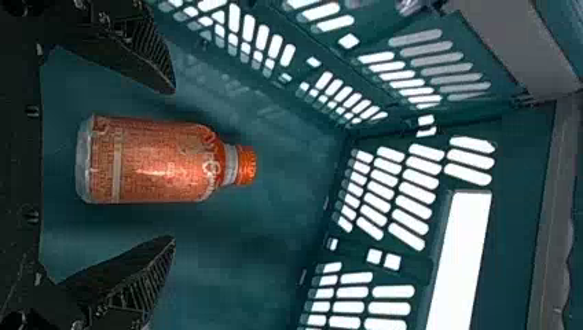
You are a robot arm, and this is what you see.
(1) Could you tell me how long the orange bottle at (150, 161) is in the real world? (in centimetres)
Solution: 12.9
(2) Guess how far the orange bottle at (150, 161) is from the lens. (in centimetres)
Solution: 21.0
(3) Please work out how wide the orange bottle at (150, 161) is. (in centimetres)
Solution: 6.1
